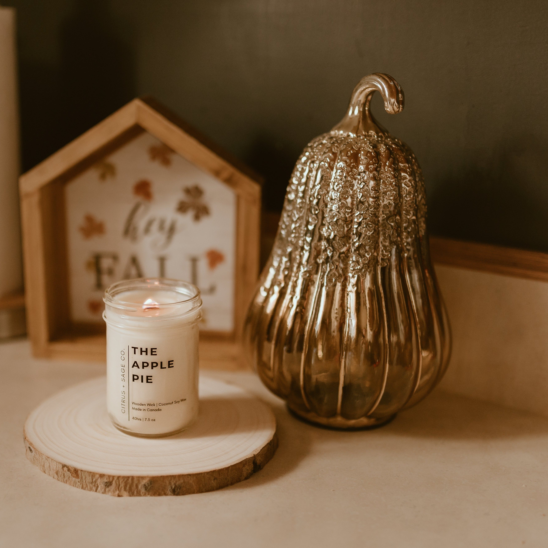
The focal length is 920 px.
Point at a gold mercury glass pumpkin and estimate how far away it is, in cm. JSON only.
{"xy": [351, 279], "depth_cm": 63.5}
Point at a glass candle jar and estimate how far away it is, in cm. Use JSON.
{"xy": [152, 355], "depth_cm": 61.7}
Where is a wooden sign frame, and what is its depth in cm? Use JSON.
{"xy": [54, 235], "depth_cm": 79.0}
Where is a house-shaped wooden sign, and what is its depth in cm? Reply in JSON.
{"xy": [138, 231], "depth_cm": 78.6}
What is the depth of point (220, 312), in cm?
78.3
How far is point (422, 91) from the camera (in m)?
0.71
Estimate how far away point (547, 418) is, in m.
0.70
